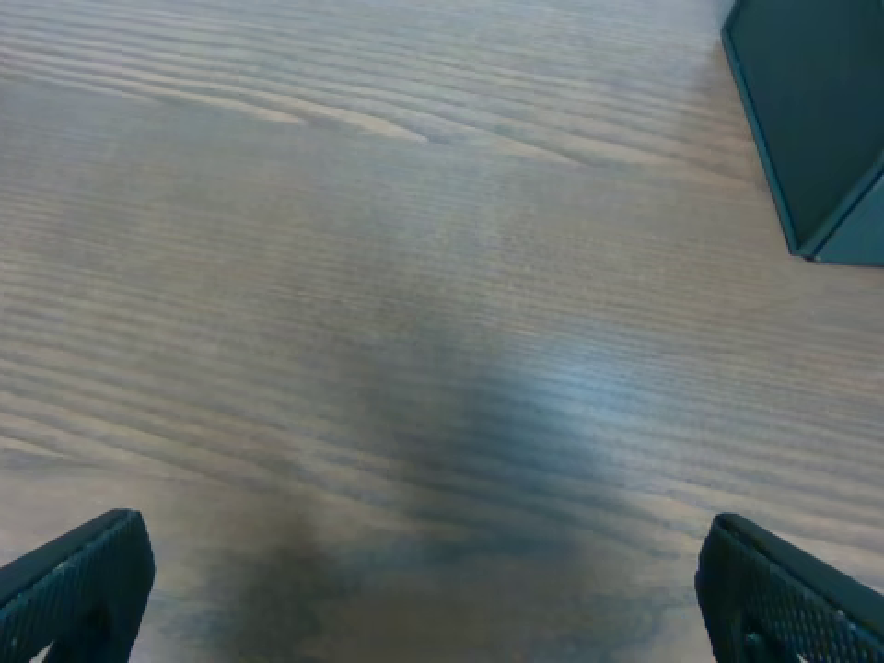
To bring the fingertips to the dark blue mint box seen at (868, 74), the gripper must move 17.3 centimetres to the right, 6.1 centimetres up and 17.8 centimetres forward.
